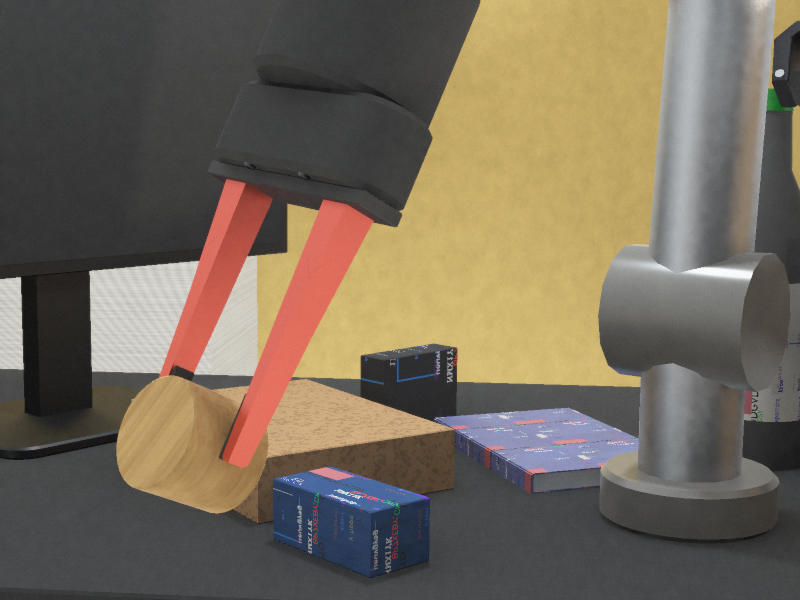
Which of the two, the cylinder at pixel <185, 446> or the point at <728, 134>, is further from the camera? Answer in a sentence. Looking at the cylinder at pixel <185, 446> and the point at <728, 134>, the one further back is the point at <728, 134>.
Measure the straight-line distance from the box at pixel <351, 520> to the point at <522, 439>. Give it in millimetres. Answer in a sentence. The distance of the box at pixel <351, 520> from the point at <522, 439> is about 306 mm.
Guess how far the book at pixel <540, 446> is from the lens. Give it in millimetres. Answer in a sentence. The estimated depth of the book at pixel <540, 446> from the camera is 1050 mm.
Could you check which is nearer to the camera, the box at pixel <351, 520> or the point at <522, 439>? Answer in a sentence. Between the box at pixel <351, 520> and the point at <522, 439>, the one closer to the camera is the box at pixel <351, 520>.
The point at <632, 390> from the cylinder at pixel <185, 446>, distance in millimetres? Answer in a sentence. The Euclidean distance from the point at <632, 390> to the cylinder at pixel <185, 446> measures 930 mm.
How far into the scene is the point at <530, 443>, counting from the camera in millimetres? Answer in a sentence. The camera is separated from the point at <530, 443> by 1059 mm.
